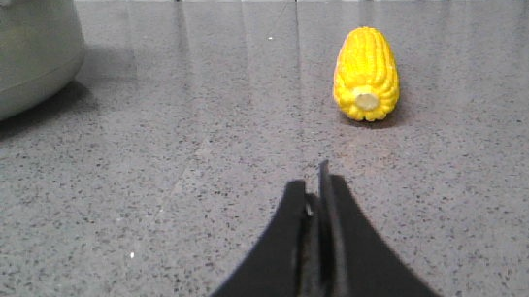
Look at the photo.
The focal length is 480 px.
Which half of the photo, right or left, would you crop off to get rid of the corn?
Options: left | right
right
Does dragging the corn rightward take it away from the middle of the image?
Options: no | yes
yes
